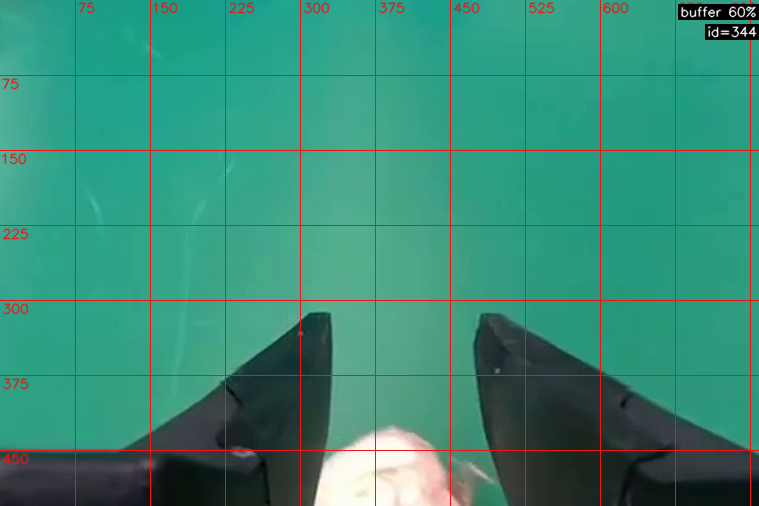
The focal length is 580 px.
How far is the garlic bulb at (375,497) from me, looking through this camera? It's about 14.0 cm away.
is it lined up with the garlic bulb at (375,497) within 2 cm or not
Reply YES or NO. NO
